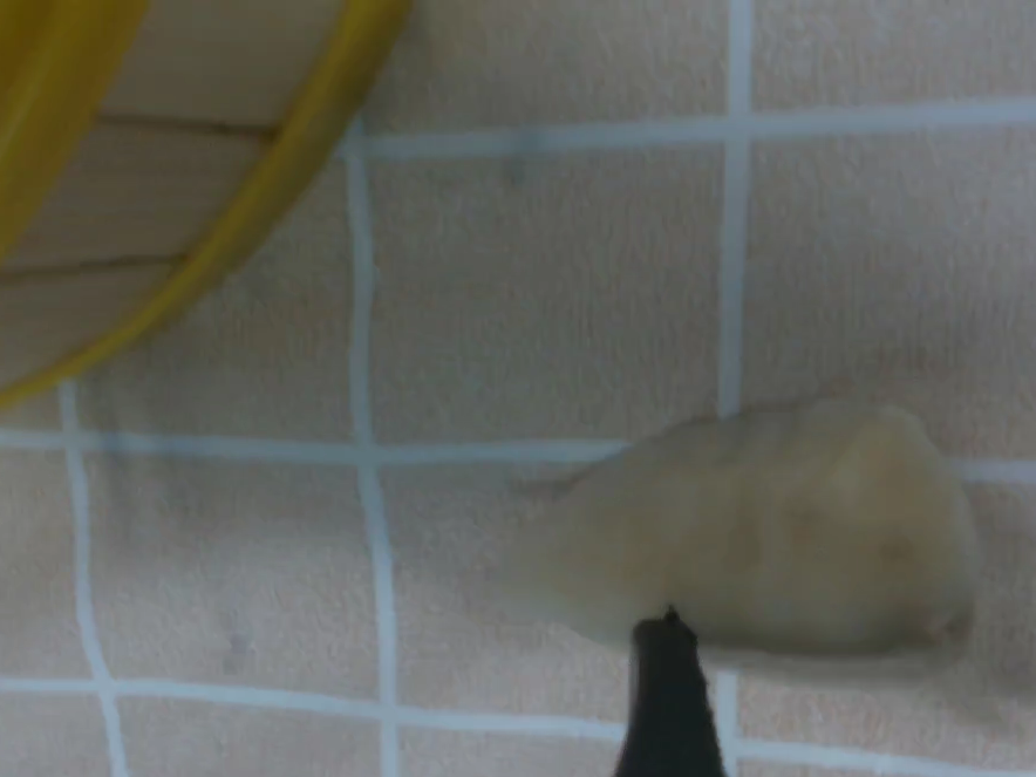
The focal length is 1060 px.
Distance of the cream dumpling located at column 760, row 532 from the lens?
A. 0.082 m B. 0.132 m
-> B. 0.132 m
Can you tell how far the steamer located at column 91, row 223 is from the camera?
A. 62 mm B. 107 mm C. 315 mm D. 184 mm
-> B. 107 mm
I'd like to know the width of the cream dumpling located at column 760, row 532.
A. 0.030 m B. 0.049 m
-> A. 0.030 m
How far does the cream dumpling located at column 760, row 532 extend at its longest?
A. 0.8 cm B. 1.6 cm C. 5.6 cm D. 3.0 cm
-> C. 5.6 cm
